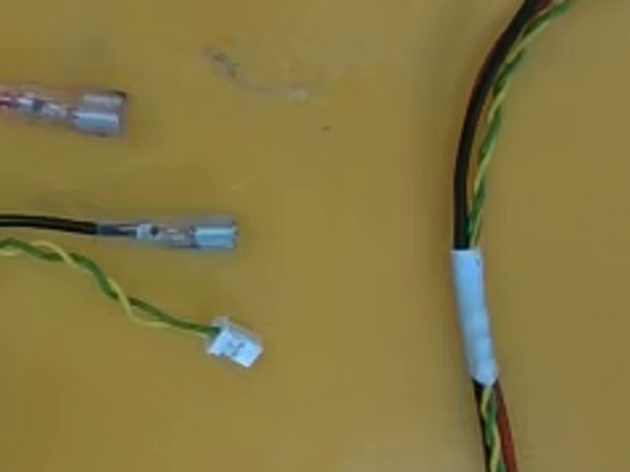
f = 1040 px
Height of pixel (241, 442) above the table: 0.0 cm
